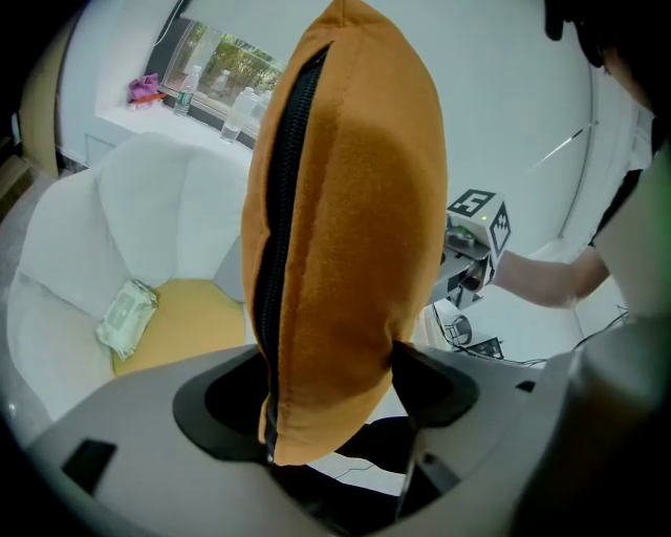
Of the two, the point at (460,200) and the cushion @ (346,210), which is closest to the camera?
Looks like the cushion @ (346,210).
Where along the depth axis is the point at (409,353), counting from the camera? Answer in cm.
I'd estimate 6.3 cm.
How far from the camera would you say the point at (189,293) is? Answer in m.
0.369 m or so.
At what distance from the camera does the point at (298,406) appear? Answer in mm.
The camera is 66 mm from the point at (298,406).
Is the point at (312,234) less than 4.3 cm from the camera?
no
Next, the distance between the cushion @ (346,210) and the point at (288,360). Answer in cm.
Roughly 6.6 cm.
